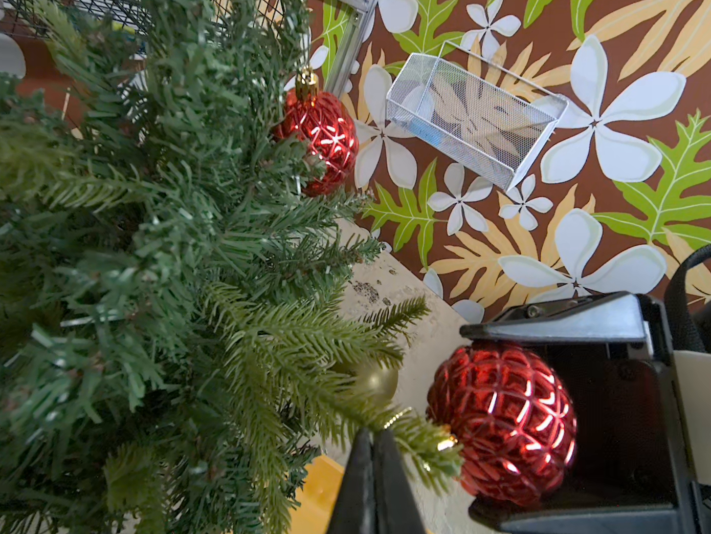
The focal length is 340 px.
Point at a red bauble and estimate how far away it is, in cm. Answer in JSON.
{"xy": [498, 396], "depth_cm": 11.6}
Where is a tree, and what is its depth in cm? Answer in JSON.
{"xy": [178, 200], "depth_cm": 11.8}
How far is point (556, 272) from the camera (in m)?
0.681
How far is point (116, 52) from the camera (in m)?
0.129
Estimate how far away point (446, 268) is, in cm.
81.2
